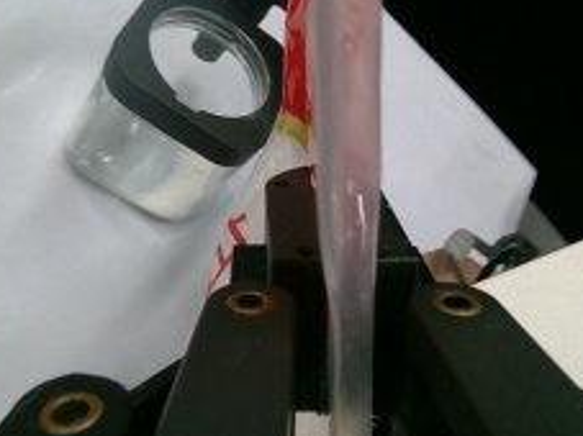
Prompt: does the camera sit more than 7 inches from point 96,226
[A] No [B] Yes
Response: [B]

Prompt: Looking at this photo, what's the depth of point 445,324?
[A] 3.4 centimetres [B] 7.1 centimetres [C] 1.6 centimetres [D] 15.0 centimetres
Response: [B]

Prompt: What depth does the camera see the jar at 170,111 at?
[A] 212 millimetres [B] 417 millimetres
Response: [A]

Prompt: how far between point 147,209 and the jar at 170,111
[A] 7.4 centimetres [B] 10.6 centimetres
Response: [A]

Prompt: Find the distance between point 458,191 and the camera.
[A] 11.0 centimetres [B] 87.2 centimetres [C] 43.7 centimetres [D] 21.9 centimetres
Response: [C]

